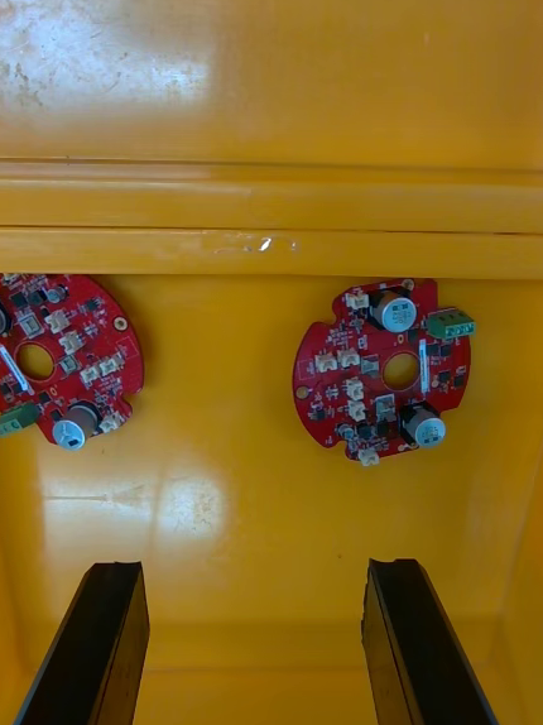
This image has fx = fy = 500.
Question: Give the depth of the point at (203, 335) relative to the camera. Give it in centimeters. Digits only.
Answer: 23.8

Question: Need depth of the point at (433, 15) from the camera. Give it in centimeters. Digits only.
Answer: 19.3

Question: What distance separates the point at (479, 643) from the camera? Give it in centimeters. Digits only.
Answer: 32.8

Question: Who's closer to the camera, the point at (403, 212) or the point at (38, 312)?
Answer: point at (403, 212)

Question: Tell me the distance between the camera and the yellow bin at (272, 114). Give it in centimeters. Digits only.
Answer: 20.4

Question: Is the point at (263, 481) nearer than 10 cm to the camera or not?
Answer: no

